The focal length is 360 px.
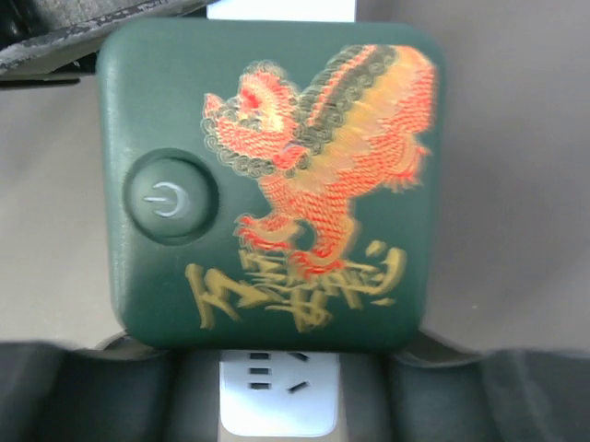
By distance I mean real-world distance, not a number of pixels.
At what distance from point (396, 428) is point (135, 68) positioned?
84 mm

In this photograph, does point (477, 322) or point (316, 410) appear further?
point (477, 322)

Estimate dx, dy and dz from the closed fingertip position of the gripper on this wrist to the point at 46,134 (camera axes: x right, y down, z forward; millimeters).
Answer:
(-141, -72, 59)

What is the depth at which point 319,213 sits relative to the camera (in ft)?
0.214

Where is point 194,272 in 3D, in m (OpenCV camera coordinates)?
(-0.018, 0.009, 0.067)

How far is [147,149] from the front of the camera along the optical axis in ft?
0.212

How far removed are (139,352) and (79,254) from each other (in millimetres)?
168

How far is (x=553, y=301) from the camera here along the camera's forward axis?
13.5 centimetres

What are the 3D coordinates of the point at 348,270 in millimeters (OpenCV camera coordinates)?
(10, 8, 66)

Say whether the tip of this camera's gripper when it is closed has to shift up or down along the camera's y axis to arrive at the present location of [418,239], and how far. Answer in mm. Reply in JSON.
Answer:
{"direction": "up", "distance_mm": 17}

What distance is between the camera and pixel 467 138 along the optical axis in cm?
14.1

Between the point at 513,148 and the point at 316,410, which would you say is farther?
the point at 513,148

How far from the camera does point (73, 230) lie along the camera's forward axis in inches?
8.06

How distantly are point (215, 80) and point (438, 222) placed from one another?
0.369 feet

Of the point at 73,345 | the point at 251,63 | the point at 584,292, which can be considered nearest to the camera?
the point at 251,63

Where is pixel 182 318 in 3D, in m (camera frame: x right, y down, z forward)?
(-0.021, 0.018, 0.068)

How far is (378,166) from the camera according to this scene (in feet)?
0.211

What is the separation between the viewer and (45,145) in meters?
0.208

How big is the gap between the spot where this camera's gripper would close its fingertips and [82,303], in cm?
13.4

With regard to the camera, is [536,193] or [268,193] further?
[536,193]

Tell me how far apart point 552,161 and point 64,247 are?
245 millimetres

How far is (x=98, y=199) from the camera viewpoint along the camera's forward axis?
0.651ft

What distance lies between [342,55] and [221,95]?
22mm

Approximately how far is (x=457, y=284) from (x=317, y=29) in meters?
0.118

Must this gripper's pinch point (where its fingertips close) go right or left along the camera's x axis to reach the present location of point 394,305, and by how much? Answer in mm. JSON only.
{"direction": "right", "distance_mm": 22}

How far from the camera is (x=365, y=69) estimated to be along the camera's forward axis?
0.206 feet

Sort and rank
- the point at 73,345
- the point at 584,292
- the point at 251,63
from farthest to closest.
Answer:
the point at 73,345, the point at 584,292, the point at 251,63
